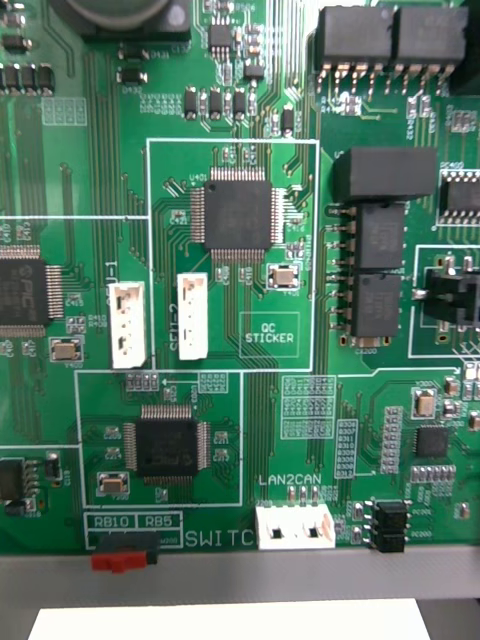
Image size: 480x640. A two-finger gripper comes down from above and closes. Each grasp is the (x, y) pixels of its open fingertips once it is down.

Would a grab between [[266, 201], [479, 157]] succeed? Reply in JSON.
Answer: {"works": true}

